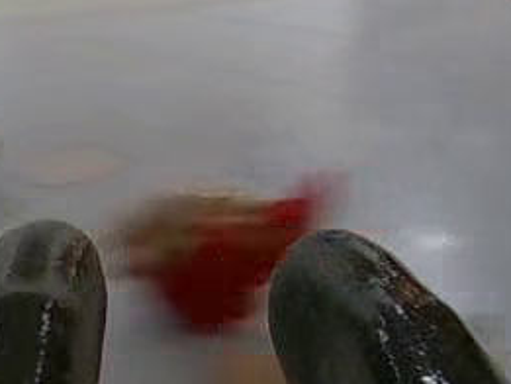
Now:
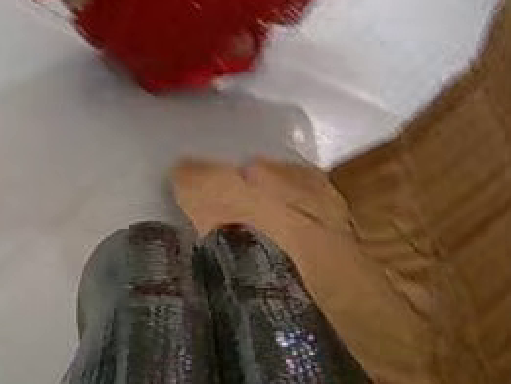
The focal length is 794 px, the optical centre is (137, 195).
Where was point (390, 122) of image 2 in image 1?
hidden
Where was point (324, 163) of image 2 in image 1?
hidden
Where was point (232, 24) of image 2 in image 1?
[241, 286]
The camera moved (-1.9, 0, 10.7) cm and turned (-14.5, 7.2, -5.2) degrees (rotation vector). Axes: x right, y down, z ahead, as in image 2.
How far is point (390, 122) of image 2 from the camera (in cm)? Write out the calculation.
In image 1: hidden, so can't triangulate
Depth by eye ~ 18.5 cm
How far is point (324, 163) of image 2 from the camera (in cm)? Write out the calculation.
In image 1: hidden, so can't triangulate
Depth by eye ~ 17.1 cm
